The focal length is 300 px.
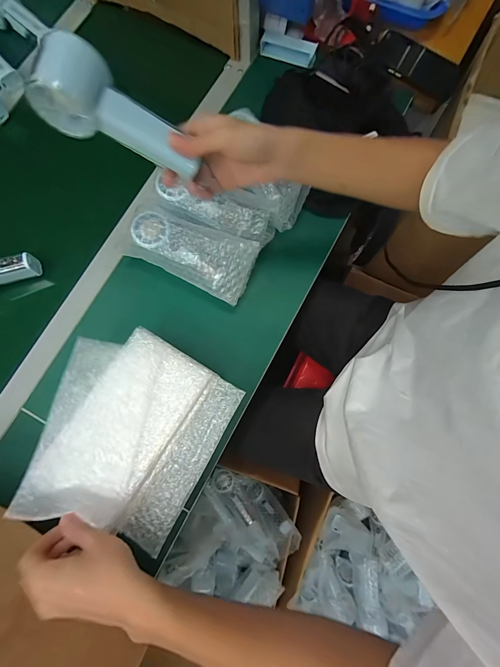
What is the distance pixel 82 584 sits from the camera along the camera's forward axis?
0.275 metres

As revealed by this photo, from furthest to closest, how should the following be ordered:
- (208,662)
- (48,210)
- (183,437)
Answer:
(48,210)
(183,437)
(208,662)

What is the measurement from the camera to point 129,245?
0.445 meters

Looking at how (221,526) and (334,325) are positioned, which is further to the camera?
(221,526)

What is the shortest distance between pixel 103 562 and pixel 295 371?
1.628ft

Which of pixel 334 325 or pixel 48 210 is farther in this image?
pixel 48 210

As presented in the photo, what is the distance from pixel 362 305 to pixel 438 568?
1.355 ft

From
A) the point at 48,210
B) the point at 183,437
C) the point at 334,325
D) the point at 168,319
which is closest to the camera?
the point at 183,437

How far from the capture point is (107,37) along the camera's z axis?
622 mm

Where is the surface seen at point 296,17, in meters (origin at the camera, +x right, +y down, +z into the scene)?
(0.079, -0.540, 0.513)

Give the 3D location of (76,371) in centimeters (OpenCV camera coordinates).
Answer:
(-22.7, 5.0, 39.5)

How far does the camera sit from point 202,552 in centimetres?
69.9

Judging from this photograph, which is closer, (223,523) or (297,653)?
(297,653)

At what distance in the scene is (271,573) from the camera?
737 millimetres

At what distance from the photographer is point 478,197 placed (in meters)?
0.265

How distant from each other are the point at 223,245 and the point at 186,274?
2.85 inches

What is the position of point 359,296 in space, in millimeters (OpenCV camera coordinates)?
(214, -71, 587)

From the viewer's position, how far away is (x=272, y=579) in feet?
2.389

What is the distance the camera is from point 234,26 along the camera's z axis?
1.680 ft

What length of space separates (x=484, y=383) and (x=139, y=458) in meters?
0.373

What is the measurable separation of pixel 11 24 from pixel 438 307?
881mm

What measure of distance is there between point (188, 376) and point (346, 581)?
775 millimetres

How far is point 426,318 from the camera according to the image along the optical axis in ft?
1.195
